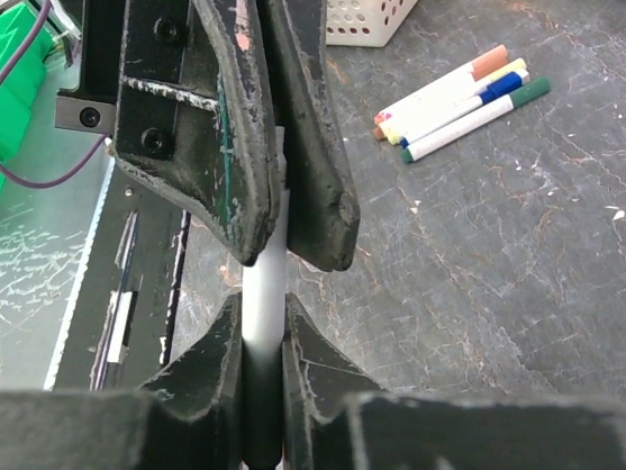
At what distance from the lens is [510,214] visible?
1.144 feet

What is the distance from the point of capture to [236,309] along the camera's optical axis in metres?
0.125

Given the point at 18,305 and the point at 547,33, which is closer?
the point at 547,33

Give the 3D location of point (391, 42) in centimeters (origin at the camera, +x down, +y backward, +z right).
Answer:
(-19.5, -50.6, 7.8)

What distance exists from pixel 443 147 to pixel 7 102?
660 millimetres

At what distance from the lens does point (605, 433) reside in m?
0.034

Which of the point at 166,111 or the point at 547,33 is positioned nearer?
the point at 166,111

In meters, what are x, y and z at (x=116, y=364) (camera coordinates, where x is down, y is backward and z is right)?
(0.110, -0.396, -0.167)

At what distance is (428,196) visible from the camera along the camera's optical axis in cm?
38.2

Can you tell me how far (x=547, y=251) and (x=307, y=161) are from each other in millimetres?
277

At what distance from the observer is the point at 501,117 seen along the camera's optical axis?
0.400 meters

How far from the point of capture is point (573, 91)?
1.275 feet

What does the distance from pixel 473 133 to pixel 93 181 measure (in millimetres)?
427

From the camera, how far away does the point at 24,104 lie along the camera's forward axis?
74.2cm

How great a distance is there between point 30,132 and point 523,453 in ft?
2.743

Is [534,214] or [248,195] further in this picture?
[534,214]

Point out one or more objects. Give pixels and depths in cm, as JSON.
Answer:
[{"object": "white-barrelled pen", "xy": [265, 283], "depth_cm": 10.8}]

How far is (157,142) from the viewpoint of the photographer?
131mm
